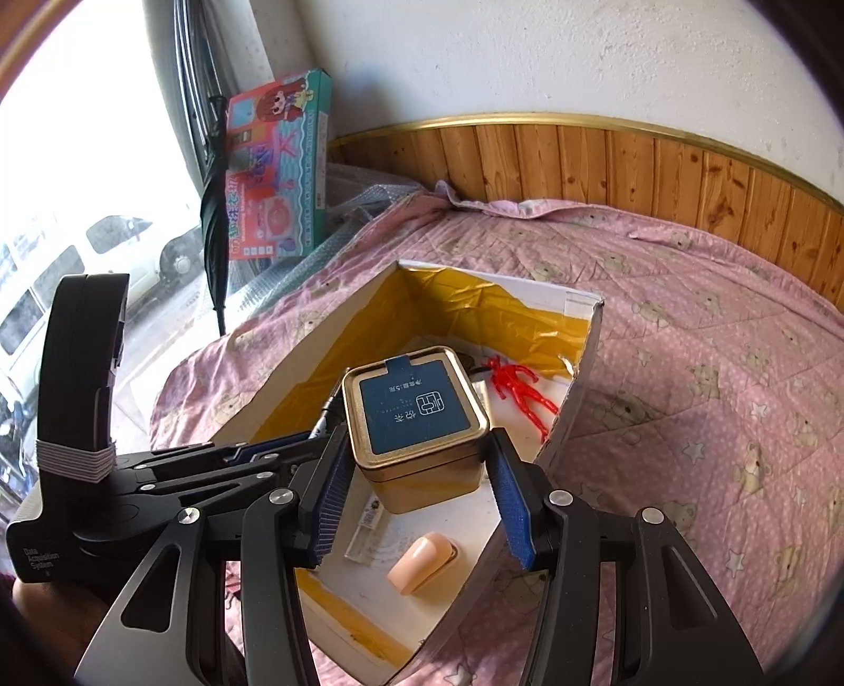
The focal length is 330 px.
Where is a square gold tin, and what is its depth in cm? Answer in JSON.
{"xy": [414, 413], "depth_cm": 11.2}
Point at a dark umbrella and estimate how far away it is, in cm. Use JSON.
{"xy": [212, 210], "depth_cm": 58.1}
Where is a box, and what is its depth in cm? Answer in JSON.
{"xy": [277, 122], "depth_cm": 58.8}
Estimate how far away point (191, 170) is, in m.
0.737
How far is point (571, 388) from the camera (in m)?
0.176
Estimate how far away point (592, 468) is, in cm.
24.9
